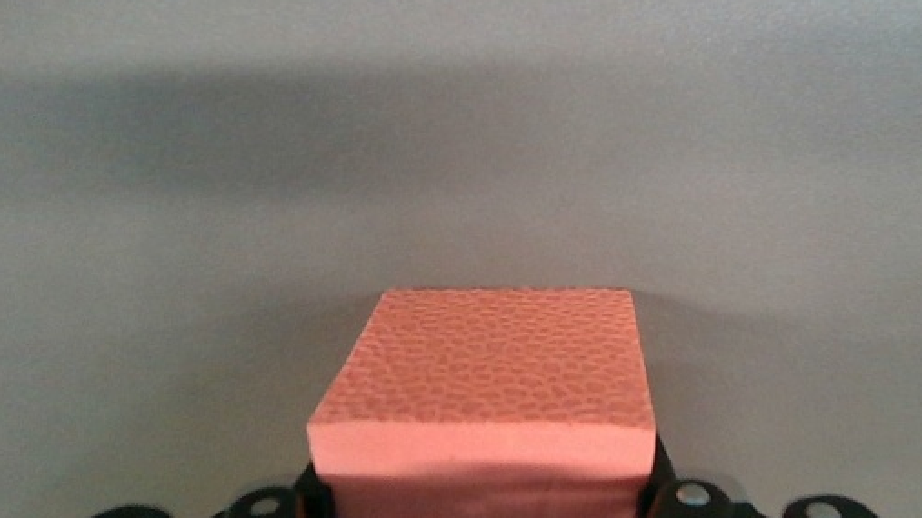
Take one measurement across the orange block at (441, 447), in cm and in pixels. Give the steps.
Real size ≈ 5.7 cm
Edge pixels: (311, 447), (653, 447)
Size in pixels = 653 − 311 = 342 px
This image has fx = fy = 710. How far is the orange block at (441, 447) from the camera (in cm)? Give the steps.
Depth = focal length × real size / size in pixels = 710 × 5.7 / 342 = 11.8 cm
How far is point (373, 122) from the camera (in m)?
0.161
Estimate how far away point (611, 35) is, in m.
0.155
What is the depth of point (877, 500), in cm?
18.6
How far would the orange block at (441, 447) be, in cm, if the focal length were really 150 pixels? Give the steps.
Depth = focal length × real size / size in pixels = 150 × 5.7 / 342 = 2.5 cm
